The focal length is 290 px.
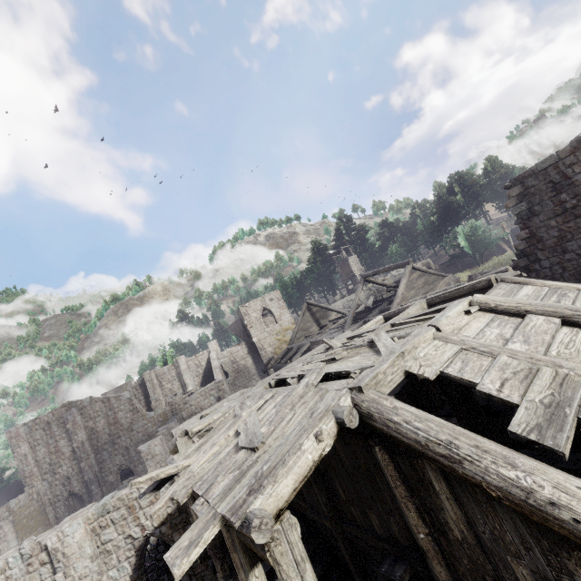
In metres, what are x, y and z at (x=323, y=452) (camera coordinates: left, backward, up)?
(-0.49, -4.29, -2.39)

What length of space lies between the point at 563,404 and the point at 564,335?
219 cm

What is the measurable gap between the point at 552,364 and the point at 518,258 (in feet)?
41.1

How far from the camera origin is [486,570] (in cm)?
390

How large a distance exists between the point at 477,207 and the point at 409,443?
63.1 meters

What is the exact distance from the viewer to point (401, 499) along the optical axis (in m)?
4.60

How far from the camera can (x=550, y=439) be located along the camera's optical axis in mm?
3650

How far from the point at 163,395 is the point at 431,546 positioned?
4157 cm

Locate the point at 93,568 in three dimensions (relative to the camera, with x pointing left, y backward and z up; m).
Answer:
(7.57, -11.20, -10.72)

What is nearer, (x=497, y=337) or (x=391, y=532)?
(x=391, y=532)

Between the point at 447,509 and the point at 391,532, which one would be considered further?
the point at 391,532

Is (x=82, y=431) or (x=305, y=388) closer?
(x=305, y=388)

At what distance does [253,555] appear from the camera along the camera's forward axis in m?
5.34

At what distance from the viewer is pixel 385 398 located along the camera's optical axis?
4.62 meters

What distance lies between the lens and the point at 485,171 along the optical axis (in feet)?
230

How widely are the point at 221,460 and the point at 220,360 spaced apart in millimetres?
33504

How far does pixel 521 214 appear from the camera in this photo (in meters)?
13.9

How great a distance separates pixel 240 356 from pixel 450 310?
34.0 meters

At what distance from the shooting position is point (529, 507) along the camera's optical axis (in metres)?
3.10

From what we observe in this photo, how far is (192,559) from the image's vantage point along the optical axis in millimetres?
3574

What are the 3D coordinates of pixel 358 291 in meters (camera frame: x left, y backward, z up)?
(-5.57, -23.92, -0.11)

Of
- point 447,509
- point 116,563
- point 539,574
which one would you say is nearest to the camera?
point 539,574

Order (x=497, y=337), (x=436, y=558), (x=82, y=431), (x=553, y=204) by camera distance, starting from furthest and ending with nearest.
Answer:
(x=82, y=431) → (x=553, y=204) → (x=497, y=337) → (x=436, y=558)
